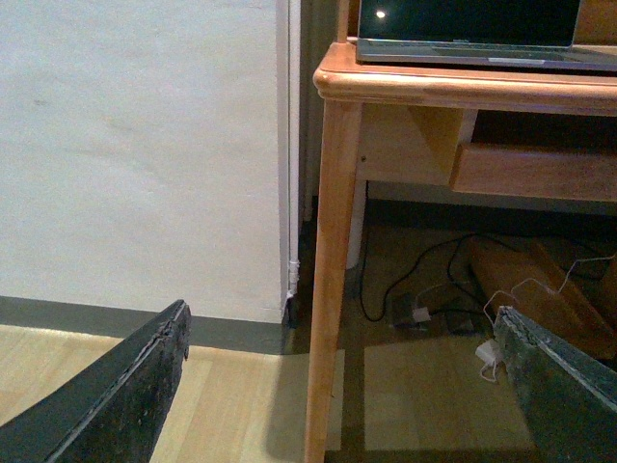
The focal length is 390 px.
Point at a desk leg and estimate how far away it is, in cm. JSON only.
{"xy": [341, 116], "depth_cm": 37.6}
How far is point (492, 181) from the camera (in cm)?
37.2
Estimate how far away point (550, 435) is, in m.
0.082
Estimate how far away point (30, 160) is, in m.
0.756
